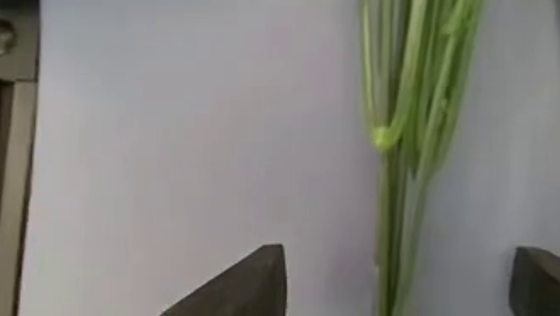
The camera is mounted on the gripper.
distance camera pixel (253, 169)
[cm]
10.9
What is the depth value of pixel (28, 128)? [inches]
4.9
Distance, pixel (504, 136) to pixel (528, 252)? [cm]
2.1
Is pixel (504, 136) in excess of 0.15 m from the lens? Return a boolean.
False
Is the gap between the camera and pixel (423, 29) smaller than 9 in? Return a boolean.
True
